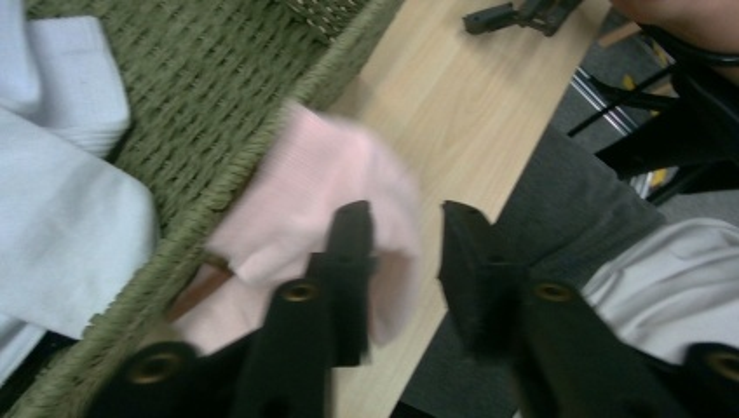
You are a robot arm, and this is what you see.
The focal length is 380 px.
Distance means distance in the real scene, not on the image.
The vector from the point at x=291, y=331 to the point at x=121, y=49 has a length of 24.1 cm.
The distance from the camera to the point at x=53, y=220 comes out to 18.4 cm.
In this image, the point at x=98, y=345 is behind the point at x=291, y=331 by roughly 5.1 cm.
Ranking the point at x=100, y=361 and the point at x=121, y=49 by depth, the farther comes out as the point at x=121, y=49.
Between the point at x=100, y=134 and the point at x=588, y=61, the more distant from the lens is the point at x=588, y=61.
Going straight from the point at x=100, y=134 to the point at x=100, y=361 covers 13.6 cm.
